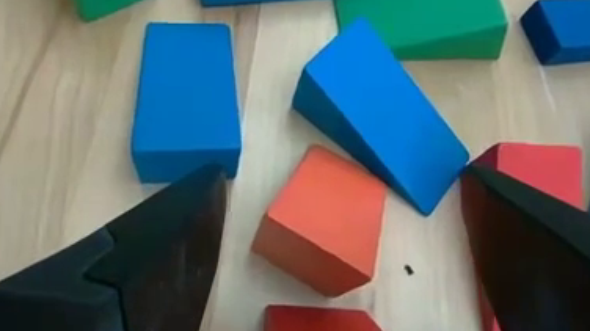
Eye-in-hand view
<question>The orange-red block — how wide is it in reality? Tell me briefly.</question>
<answer>Probably around 2.8 cm.</answer>
<question>Depth reading at the blue wedge? Tell me briefly.</question>
<answer>Depth: 16.3 cm.</answer>
<question>I'd like the distance from the camera to the orange-red block. Tell me briefly.</question>
<answer>Approximately 12.7 cm.</answer>
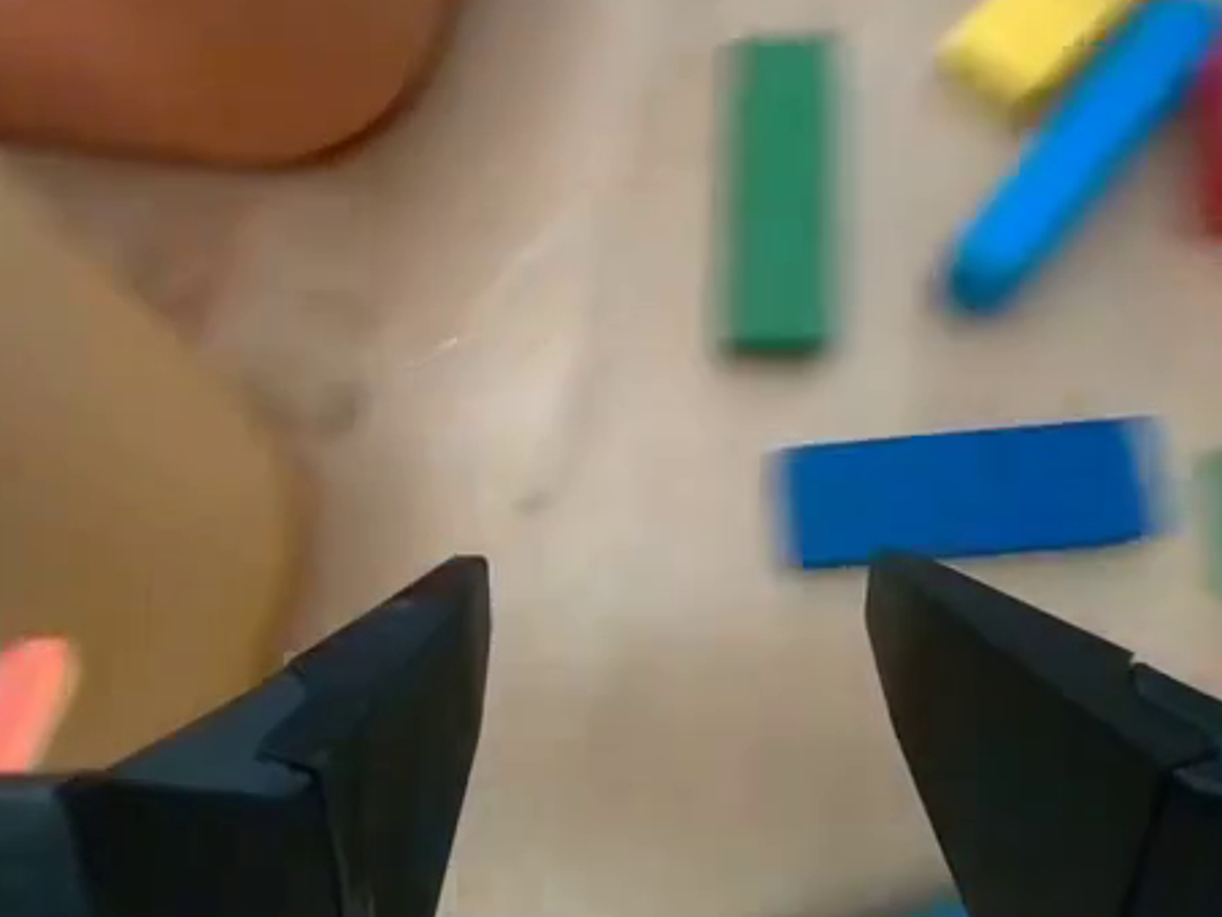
<question>The blue bar — how wide is it in reality? Tell me briefly.</question>
<answer>Probably around 2.4 cm.</answer>
<question>Depth reading at the blue bar? Tell me briefly.</question>
<answer>Depth: 17.3 cm.</answer>
